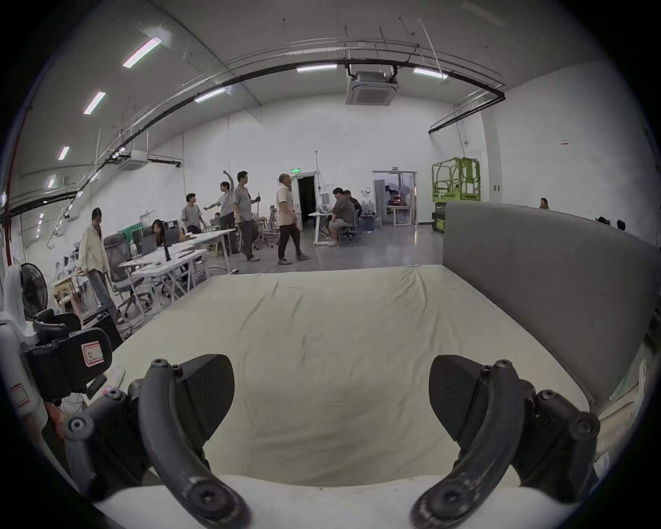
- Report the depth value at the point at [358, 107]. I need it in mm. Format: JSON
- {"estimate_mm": 5765}
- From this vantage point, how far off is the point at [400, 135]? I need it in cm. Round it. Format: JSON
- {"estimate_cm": 605}
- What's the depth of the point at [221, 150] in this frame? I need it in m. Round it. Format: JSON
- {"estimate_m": 6.31}
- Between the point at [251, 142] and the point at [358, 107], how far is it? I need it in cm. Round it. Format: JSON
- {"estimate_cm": 431}
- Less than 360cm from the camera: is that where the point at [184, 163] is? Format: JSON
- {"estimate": false}
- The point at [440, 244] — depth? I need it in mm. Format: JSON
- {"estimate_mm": 4241}
